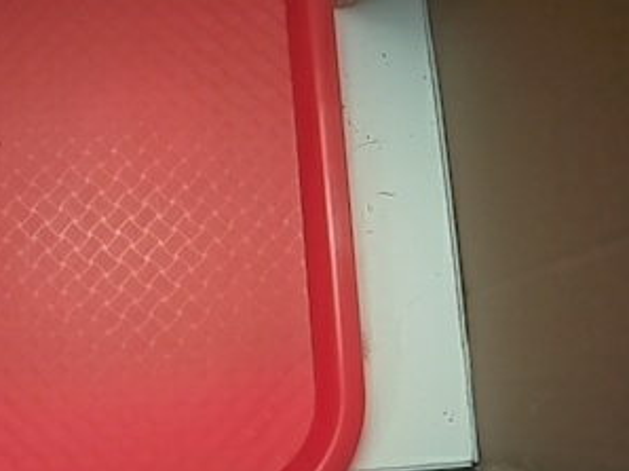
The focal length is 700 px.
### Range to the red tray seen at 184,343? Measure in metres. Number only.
0.296

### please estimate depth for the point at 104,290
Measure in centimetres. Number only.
29.4

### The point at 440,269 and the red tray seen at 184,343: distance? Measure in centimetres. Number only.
11.9

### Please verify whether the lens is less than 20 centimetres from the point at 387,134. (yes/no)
no

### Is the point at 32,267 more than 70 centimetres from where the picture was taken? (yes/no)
no

